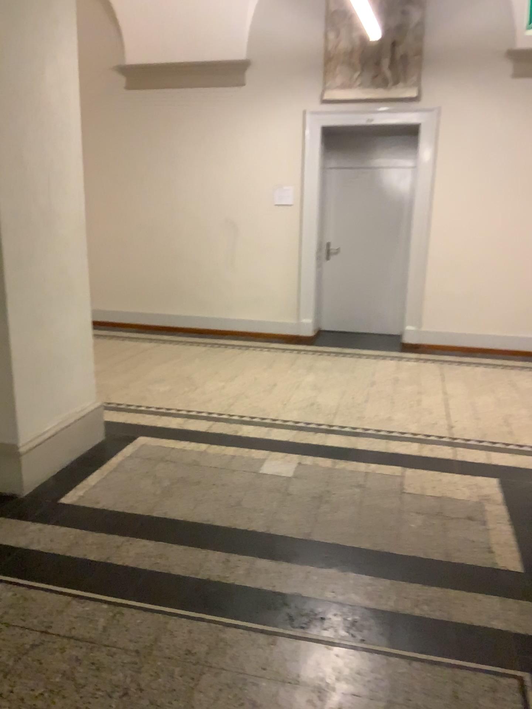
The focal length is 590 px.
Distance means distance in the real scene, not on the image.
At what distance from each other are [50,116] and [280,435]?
2.32 metres

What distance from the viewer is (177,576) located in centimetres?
241

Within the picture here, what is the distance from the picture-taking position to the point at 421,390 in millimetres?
4836

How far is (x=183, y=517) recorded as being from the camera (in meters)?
2.86

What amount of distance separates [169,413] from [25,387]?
1.40 m

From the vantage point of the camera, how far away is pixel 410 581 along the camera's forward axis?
7.85ft

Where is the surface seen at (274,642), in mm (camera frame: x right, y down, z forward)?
(32, 1019, 2045)

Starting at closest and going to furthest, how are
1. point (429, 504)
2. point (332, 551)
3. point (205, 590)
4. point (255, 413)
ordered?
point (205, 590) < point (332, 551) < point (429, 504) < point (255, 413)

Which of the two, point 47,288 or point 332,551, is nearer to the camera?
point 332,551

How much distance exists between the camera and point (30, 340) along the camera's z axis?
3.06 m

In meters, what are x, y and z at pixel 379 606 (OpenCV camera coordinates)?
(0.43, 0.98, 2.24)

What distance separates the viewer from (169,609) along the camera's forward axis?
2.20m

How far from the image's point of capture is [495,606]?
225 centimetres

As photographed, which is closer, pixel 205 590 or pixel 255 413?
pixel 205 590

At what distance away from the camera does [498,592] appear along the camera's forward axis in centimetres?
233

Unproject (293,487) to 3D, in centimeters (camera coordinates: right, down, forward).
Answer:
(16, 76, 320)

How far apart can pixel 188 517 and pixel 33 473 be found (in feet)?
2.99

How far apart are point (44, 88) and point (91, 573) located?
7.71 feet

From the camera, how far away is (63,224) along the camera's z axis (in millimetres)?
3291

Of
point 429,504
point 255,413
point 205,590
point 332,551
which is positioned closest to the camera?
point 205,590

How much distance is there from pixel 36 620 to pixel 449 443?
263 cm

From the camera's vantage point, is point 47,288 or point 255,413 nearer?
point 47,288

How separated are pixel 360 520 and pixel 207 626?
100cm
